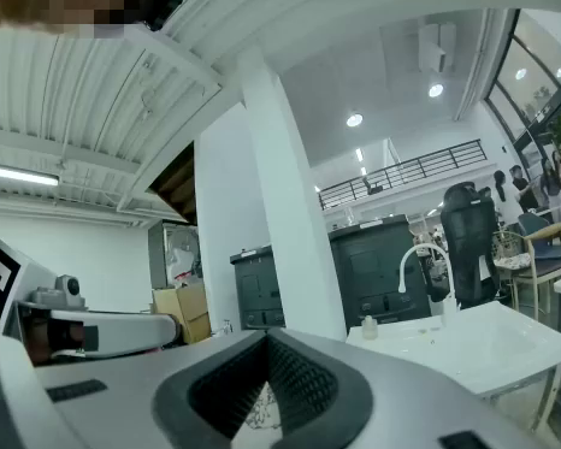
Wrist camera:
How far into the scene is the point at <183, 270>, counting from the camera?
[A] 1.98m
[B] 0.99m
[C] 3.96m
[D] 0.49m
Answer: [A] 1.98m
How far into the scene is the tiny bottle located at <368, 328>, counting from the camera?
[A] 0.67m
[B] 1.31m
Answer: [A] 0.67m
How far into the scene is the point at <235, 140>, counting from the camera?
[A] 1.27m
[B] 2.76m
[C] 1.87m
Answer: [C] 1.87m
How far into the scene is the point at <170, 228>, counting from the camera?
[A] 2.03m
[B] 1.30m
[C] 0.83m
Answer: [A] 2.03m
